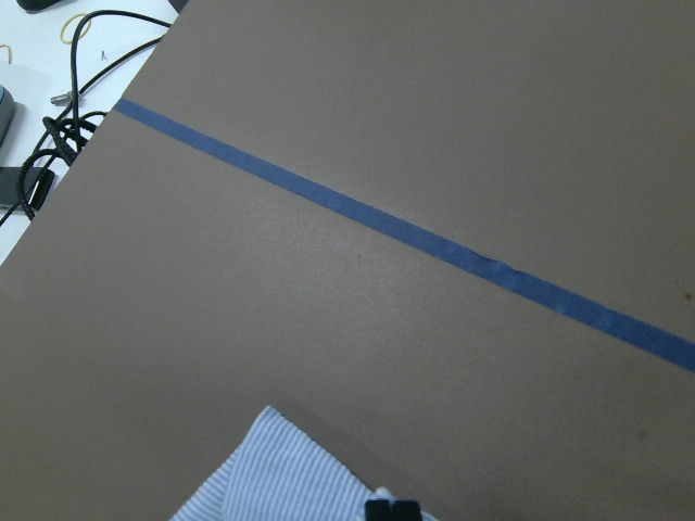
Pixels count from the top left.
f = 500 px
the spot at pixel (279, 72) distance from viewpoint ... 0.301 m
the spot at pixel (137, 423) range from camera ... 0.245 m
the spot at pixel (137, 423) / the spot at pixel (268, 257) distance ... 0.103 m
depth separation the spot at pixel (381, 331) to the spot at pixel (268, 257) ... 0.034 m
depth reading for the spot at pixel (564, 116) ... 0.231 m
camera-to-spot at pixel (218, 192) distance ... 0.282 m
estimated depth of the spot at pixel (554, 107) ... 0.234 m
